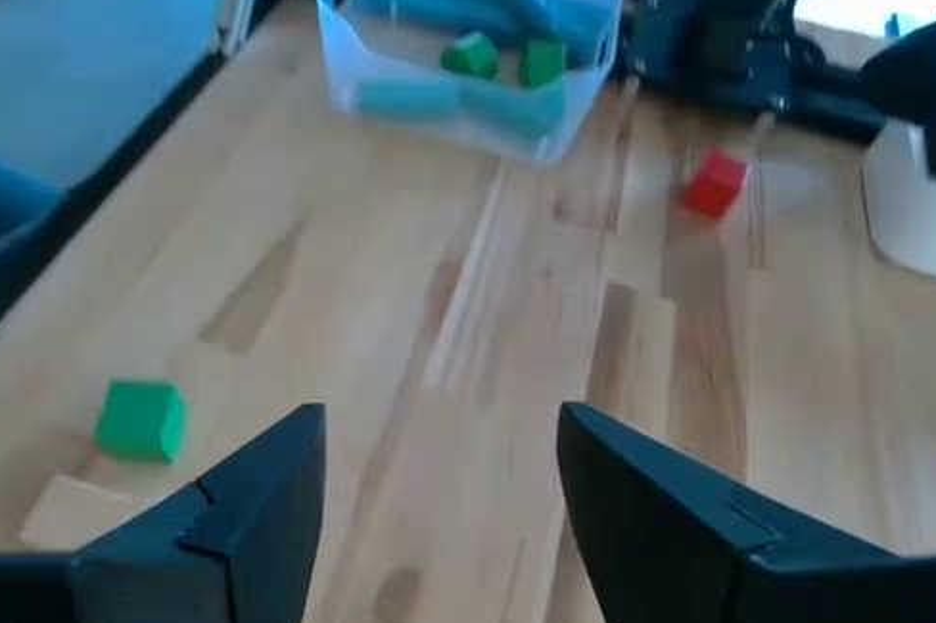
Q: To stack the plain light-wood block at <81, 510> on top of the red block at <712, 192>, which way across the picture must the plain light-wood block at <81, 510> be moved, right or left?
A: right
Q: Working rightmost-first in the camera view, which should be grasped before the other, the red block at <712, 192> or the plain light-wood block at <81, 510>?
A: the red block
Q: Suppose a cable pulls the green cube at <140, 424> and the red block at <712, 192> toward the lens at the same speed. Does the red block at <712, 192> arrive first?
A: no
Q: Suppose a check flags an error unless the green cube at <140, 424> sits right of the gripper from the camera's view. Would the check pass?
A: no
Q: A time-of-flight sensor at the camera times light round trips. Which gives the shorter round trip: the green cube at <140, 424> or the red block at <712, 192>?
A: the green cube
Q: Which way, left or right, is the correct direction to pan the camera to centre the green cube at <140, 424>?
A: left
